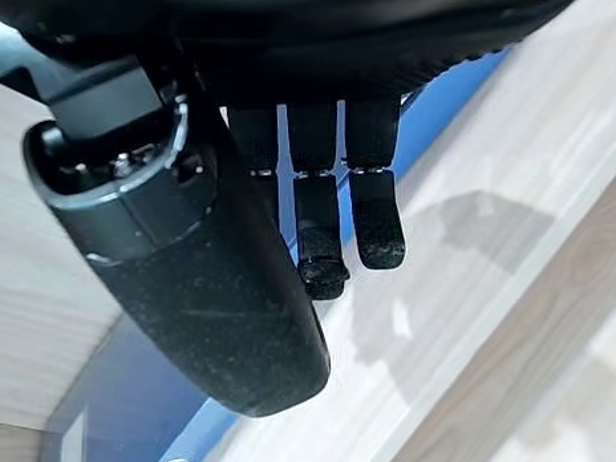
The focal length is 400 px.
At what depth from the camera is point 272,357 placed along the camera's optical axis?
0.08m

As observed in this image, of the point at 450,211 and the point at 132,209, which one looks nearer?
the point at 132,209

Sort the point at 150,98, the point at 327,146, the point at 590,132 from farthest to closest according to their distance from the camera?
the point at 590,132 → the point at 327,146 → the point at 150,98

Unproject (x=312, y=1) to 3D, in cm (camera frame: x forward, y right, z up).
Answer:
(4.9, 0.1, 2.9)

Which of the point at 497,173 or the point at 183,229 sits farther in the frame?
the point at 497,173

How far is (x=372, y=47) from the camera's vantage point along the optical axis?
6.2 cm

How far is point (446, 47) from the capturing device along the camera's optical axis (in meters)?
0.07

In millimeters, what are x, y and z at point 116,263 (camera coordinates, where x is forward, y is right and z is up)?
(61, -30, -5)

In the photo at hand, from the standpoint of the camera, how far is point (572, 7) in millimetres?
278

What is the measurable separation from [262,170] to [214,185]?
0.277 feet

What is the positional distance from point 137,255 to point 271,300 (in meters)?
0.03

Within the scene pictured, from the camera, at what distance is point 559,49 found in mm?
273

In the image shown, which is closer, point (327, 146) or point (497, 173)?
point (327, 146)

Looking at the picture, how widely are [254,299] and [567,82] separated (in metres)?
0.27

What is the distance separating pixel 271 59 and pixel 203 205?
0.084 feet

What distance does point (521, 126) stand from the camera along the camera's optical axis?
269 mm

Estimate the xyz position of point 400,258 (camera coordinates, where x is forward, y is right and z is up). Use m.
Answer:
(0.142, 0.031, -0.009)

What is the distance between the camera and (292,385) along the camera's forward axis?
92 millimetres

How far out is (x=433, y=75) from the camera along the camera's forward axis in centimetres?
7.9

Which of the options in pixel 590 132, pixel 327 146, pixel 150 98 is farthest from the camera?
pixel 590 132

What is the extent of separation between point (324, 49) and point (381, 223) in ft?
0.29

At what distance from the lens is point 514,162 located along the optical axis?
262mm
